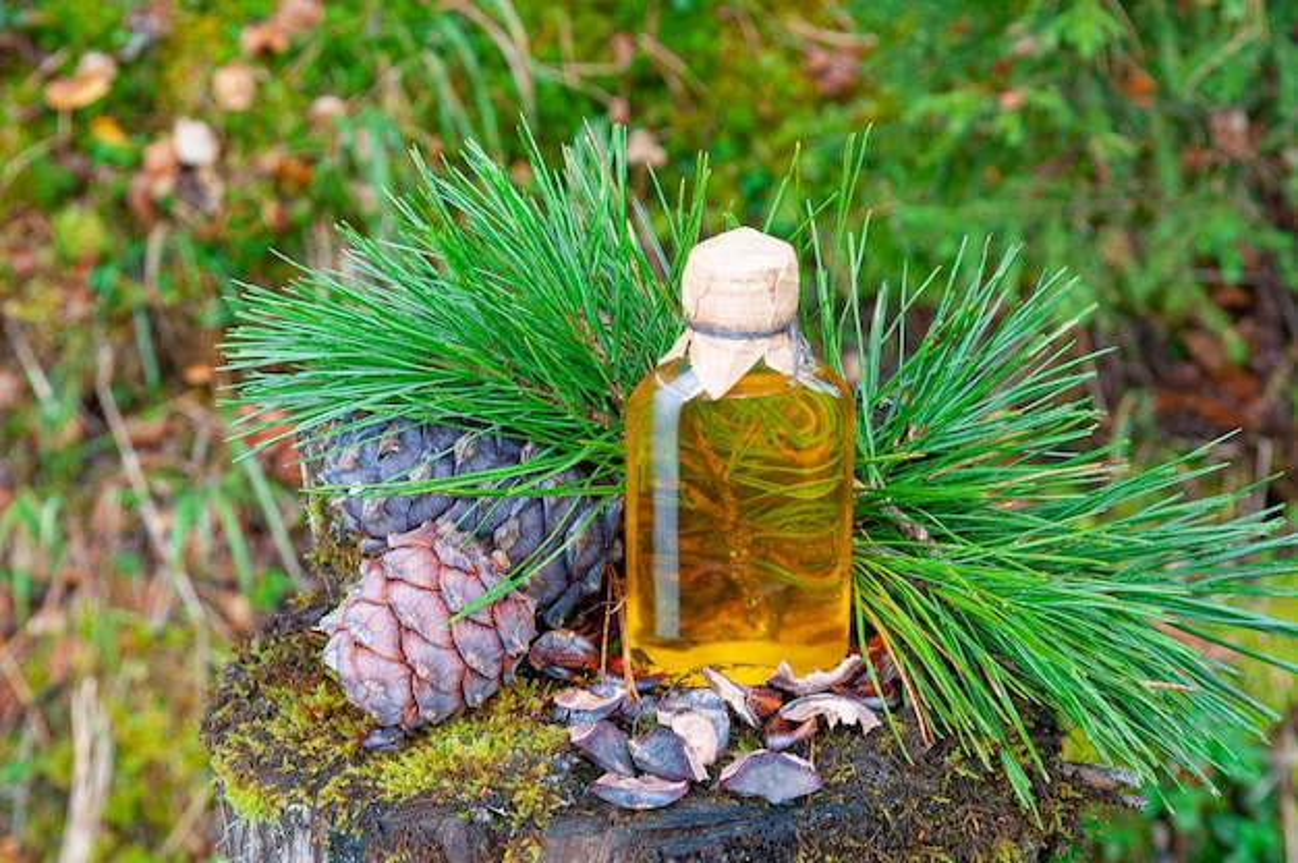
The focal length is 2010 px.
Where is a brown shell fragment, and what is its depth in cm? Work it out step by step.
Position in the image: (772, 776)
Edges: (722, 774), (824, 778)
Span in the image = √((824 - 722)² + (778 - 774)²) = 102 px
Real span ≈ 2.9 cm
Distance from the camera = focal length × real span / span in the image = 2010 × 2.9 / 102 = 57.1 cm
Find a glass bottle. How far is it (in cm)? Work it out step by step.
Position in the image: (739, 482)
Edges: (735, 677), (743, 229)
Span in the image = √((743 - 735)² + (677 - 229)²) = 448 px
Real span ≈ 13.4 cm
Distance from the camera = focal length × real span / span in the image = 2010 × 13.4 / 448 = 60.1 cm
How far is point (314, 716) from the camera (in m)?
0.623
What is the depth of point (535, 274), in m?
0.634
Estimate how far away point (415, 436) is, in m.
0.646
